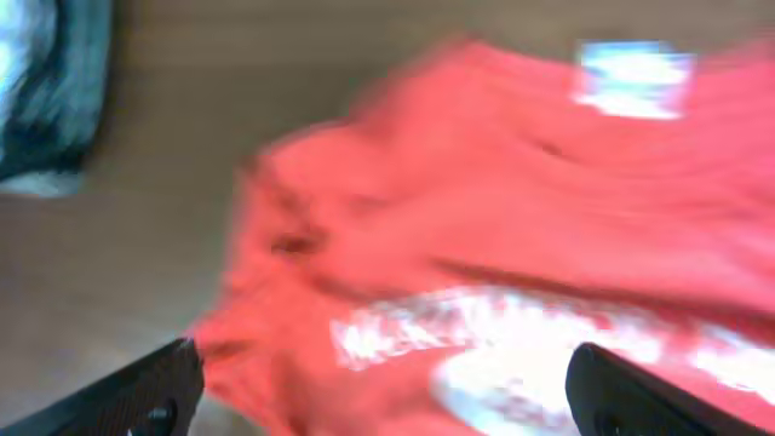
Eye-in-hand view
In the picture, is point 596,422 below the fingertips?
Yes.
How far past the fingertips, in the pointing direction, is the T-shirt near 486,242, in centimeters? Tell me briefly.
Still 15 cm.
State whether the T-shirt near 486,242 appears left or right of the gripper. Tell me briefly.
My answer: right.
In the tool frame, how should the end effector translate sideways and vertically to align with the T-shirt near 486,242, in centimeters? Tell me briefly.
Move the gripper 6 cm right and 5 cm down.
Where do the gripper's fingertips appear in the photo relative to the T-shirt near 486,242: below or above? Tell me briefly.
In the photo, the gripper's fingertips are below the T-shirt near 486,242.
